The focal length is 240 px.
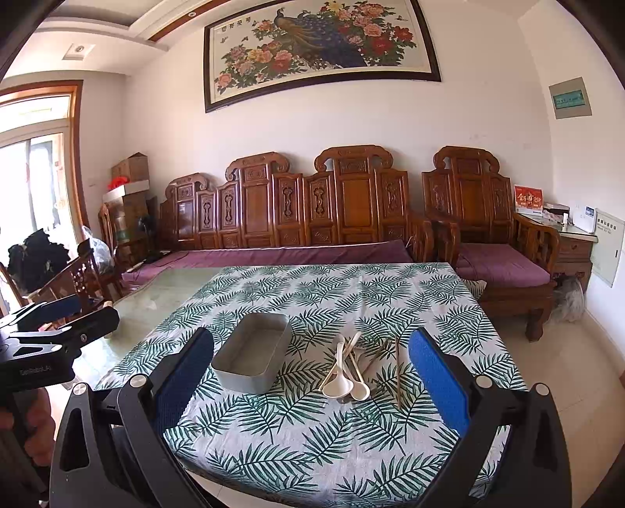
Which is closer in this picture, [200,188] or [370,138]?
[370,138]

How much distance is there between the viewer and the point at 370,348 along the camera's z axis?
501 mm

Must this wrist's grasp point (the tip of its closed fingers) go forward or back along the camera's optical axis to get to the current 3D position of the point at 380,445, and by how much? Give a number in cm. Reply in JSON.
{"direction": "forward", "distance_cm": 15.1}

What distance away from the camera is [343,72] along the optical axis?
126.8cm

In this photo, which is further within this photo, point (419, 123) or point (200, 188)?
point (200, 188)

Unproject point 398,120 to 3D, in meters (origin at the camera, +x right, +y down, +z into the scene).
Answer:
(0.585, -0.964, 1.335)

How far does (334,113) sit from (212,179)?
1091mm

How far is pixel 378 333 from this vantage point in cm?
54.5

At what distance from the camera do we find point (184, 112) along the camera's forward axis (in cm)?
161.0

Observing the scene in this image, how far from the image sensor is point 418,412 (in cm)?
32.1

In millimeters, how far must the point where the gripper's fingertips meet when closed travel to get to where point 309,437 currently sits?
302

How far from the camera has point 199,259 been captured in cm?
159.1

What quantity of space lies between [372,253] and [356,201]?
0.391 metres

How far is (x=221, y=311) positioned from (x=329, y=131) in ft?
4.472

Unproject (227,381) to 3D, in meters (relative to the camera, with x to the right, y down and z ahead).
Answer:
(-0.161, 0.227, 0.405)

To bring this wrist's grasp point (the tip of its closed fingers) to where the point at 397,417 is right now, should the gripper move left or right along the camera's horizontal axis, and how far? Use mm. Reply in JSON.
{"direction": "right", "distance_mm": 143}

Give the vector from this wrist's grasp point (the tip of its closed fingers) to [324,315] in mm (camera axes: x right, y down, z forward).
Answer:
(36, 103, 517)

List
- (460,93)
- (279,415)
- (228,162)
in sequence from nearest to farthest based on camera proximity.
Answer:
1. (279,415)
2. (460,93)
3. (228,162)

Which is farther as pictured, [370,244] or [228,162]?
[228,162]

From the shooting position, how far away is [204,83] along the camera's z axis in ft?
4.797

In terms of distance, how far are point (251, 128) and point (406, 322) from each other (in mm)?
1686

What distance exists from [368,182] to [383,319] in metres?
1.123

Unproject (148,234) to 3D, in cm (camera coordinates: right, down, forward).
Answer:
(-139.7, -25.5, 171.8)

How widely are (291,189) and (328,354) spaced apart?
4.359 ft

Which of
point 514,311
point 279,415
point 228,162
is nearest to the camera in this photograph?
point 279,415

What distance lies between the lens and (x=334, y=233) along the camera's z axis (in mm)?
1577

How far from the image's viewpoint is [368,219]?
1.508 meters
